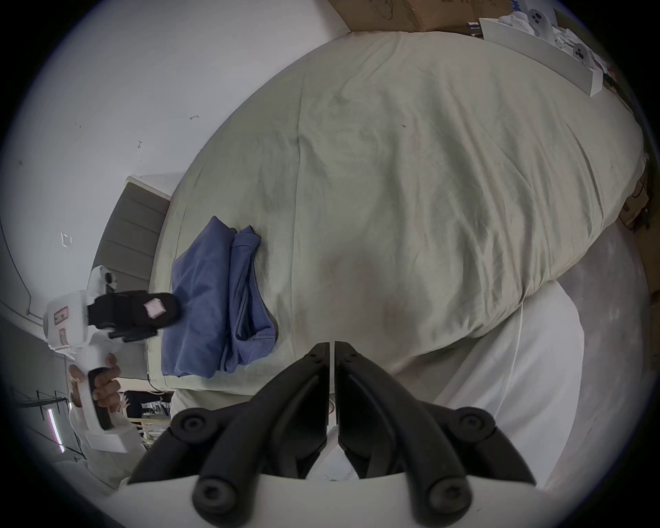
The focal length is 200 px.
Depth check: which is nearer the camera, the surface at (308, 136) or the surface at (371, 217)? Should be the surface at (371, 217).
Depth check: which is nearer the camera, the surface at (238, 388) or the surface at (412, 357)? Should be the surface at (412, 357).
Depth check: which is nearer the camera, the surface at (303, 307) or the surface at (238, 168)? Should be the surface at (303, 307).
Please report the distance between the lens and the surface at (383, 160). About 17.0 centimetres.
